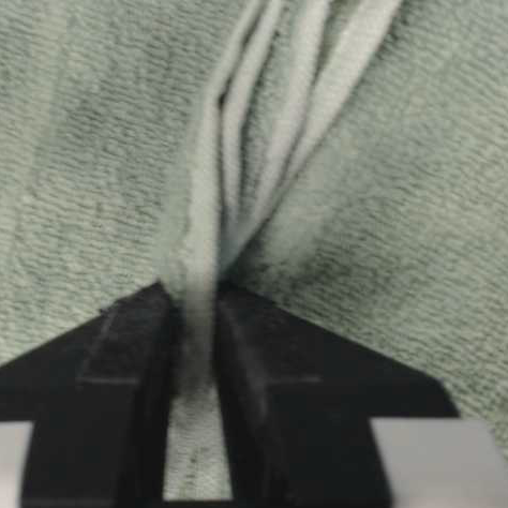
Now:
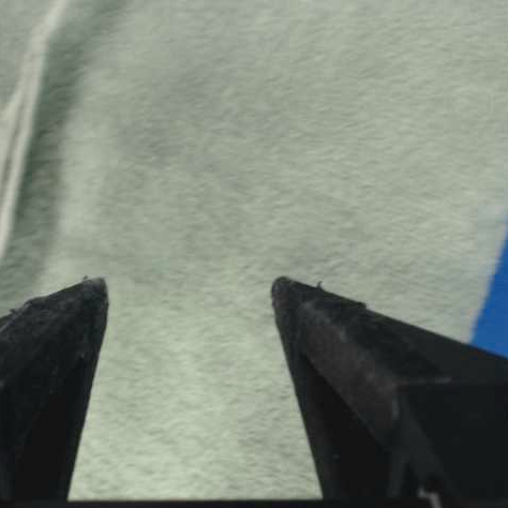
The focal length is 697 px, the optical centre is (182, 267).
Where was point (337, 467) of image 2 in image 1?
on the gripper
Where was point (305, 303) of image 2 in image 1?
on the gripper
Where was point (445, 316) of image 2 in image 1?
out of view
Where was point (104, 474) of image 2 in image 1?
out of view
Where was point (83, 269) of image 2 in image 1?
hidden
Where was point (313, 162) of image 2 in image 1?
out of view
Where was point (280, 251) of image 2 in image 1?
out of view
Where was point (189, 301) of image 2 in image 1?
hidden
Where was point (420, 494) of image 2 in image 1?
on the gripper
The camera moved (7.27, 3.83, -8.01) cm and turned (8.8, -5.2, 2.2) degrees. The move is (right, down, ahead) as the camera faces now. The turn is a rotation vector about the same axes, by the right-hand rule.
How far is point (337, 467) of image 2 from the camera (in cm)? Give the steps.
Same point in image 1: it moves with the camera, so can't triangulate
Estimated depth ~ 11.7 cm
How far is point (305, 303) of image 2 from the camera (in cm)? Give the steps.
Same point in image 1: it moves with the camera, so can't triangulate
Estimated depth ~ 12.8 cm
